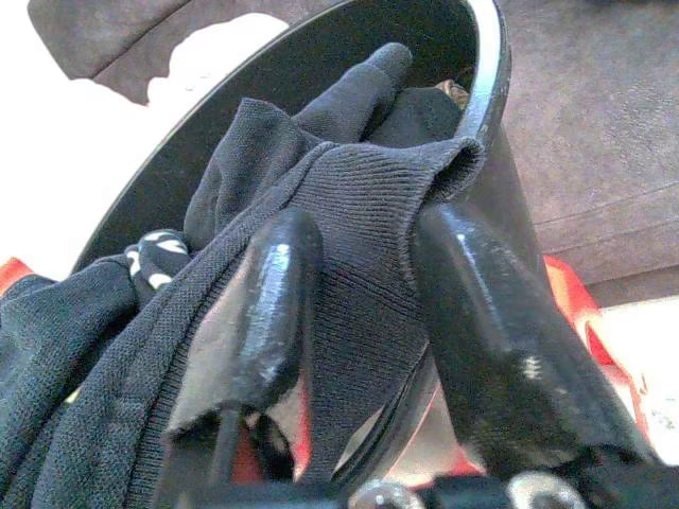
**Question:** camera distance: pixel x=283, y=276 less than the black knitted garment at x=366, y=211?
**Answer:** Yes.

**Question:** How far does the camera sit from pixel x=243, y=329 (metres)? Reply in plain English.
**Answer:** In camera coordinates, pixel x=243, y=329 has a depth of 0.062 metres.

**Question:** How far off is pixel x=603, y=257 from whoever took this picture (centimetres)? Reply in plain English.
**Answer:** Seen from the camera, pixel x=603, y=257 lies at a depth of 64.6 centimetres.

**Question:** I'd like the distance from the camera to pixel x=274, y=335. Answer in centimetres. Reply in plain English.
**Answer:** The z-distance from the camera to pixel x=274, y=335 is 6.1 centimetres.

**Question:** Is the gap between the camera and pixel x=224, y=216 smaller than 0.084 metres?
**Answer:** No.

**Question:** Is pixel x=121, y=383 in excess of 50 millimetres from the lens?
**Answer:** Yes.

